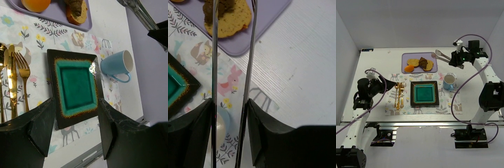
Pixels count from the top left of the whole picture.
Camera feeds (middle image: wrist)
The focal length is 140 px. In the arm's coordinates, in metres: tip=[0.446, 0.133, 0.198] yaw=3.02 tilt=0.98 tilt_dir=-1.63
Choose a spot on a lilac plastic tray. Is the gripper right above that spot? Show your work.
Lilac plastic tray: pixel (271, 14)
Going straight down, the gripper lands at: (241, 99)
Gap right in the image ~ 0.073 m
Gap up in the image ~ 0.204 m
Image right, in the arm's axes = (cos(yaw), sin(yaw)) = (cos(3.02), sin(3.02)) = (-0.993, 0.121)
Image up, in the arm's axes = (-sin(yaw), cos(yaw)) = (-0.121, -0.993)
Move = gap right * image right + gap up * image up = 0.073 * (-0.993, 0.121) + 0.204 * (-0.121, -0.993) = (-0.097, -0.194) m
New position = tip + move = (0.446, 0.133) + (-0.097, -0.194) = (0.349, -0.061) m
Distance to move = sqrt((-0.097)**2 + (-0.194)**2) = 0.217 m
Lined up (within 0.02 m)? 0.217 >= 0.02, so no
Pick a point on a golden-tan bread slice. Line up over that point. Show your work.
Golden-tan bread slice: pixel (229, 21)
Going straight down, the gripper lands at: (241, 99)
Gap right in the image ~ -0.026 m
Gap up in the image ~ 0.179 m
Image right, in the arm's axes = (cos(yaw), sin(yaw)) = (cos(3.02), sin(3.02)) = (-0.993, 0.121)
Image up, in the arm's axes = (-sin(yaw), cos(yaw)) = (-0.121, -0.993)
Move = gap right * image right + gap up * image up = -0.026 * (-0.993, 0.121) + 0.179 * (-0.121, -0.993) = (0.004, -0.181) m
New position = tip + move = (0.446, 0.133) + (0.004, -0.181) = (0.450, -0.048) m
Distance to move = sqrt(0.004**2 + (-0.181)**2) = 0.181 m
Lined up to begin with (within 0.02 m)? 0.181 >= 0.02, so no
